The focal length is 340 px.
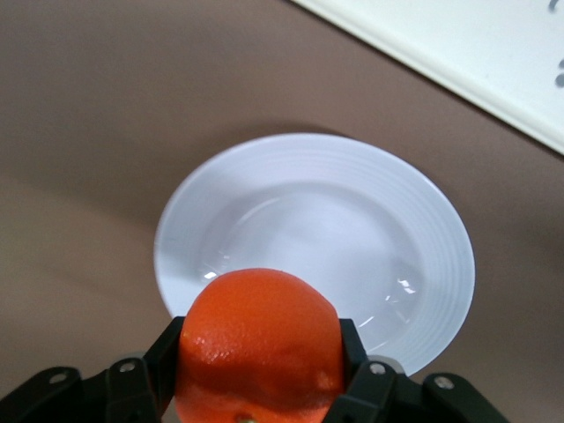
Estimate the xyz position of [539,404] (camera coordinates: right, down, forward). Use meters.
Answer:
(0.214, 0.159, 0.286)

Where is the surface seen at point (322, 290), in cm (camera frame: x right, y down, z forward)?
(2.8, 5.7, 25.9)

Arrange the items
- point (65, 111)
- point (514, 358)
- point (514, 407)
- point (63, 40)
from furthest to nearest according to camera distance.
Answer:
1. point (514, 407)
2. point (514, 358)
3. point (65, 111)
4. point (63, 40)

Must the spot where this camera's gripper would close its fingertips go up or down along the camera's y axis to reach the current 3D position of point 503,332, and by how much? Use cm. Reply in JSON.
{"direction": "down", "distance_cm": 2.8}

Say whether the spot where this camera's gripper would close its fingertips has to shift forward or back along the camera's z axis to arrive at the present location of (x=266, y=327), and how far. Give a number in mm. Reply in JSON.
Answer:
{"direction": "back", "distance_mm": 41}

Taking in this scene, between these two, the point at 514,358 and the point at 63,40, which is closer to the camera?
the point at 63,40

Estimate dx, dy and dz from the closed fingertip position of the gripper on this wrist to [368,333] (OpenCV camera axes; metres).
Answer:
(0.074, 0.027, 0.092)

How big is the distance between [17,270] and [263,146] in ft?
0.902

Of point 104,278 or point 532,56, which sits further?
point 104,278

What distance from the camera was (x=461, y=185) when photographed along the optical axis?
219 millimetres

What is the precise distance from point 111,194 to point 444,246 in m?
0.241

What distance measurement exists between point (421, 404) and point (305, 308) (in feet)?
0.163

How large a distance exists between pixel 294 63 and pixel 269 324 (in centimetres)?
15.3

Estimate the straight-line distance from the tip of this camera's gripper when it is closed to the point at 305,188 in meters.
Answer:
0.098

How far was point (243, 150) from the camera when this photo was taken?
0.199m

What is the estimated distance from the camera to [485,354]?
0.272 m

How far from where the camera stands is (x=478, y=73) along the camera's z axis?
18.9 centimetres

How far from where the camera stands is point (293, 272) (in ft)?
0.841

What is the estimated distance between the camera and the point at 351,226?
0.233m

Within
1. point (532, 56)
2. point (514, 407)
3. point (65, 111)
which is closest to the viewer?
point (532, 56)

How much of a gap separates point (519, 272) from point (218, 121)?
0.233 metres

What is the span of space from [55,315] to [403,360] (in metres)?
0.320

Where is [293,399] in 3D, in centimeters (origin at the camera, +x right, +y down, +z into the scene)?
(0.3, 6.3, 11.7)

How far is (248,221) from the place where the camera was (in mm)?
239

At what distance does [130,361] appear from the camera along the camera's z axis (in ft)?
0.387

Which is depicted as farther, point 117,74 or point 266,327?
point 117,74

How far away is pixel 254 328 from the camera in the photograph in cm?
12.3
